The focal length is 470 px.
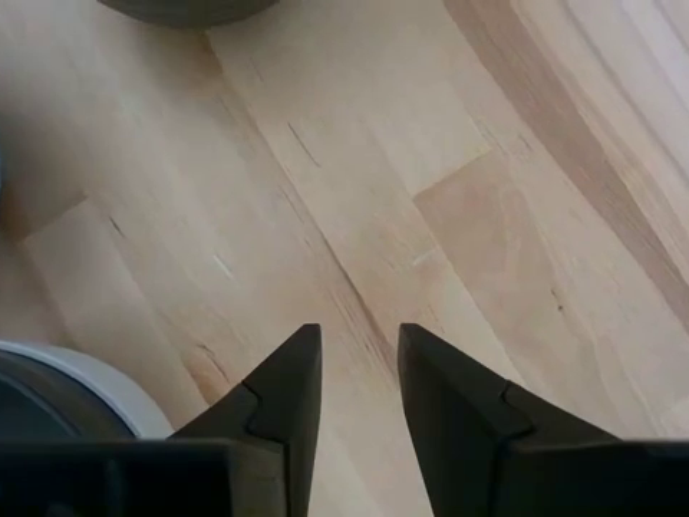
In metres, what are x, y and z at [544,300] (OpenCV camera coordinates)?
(0.099, 0.021, 0.235)

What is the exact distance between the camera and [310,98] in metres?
0.235

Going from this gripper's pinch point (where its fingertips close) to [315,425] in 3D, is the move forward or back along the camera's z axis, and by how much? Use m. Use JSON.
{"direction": "back", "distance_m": 0.023}

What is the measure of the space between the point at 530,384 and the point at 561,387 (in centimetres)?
1.6

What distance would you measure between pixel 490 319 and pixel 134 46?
0.749 feet

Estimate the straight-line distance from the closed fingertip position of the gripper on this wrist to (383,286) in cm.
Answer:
12.5

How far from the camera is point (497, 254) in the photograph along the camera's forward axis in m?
0.235

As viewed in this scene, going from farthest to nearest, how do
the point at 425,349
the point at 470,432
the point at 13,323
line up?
the point at 13,323 → the point at 425,349 → the point at 470,432

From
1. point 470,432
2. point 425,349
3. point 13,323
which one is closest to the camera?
point 470,432

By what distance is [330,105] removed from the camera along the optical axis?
0.772 ft

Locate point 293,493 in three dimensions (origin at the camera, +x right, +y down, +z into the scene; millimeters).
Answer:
(-7, 33, 64)

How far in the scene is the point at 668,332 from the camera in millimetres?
237

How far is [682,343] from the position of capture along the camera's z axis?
0.778 ft

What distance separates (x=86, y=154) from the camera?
0.231 meters

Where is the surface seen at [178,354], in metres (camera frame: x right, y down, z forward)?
(-0.084, 0.048, 0.230)

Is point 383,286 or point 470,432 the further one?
point 383,286

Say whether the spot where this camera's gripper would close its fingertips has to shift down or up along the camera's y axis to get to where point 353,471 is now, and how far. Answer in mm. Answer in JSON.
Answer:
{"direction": "down", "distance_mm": 87}

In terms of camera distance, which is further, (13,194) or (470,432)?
(13,194)

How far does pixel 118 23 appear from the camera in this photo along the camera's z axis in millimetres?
234

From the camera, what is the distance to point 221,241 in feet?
0.761

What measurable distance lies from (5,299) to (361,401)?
0.619ft

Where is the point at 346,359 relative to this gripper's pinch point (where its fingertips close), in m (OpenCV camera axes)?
(-0.004, 0.031, 0.123)

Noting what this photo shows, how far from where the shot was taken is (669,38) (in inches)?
9.76

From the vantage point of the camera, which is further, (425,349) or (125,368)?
(125,368)

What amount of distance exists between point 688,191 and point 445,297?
0.441ft

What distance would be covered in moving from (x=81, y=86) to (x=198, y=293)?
0.123 metres

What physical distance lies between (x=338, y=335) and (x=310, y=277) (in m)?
0.032
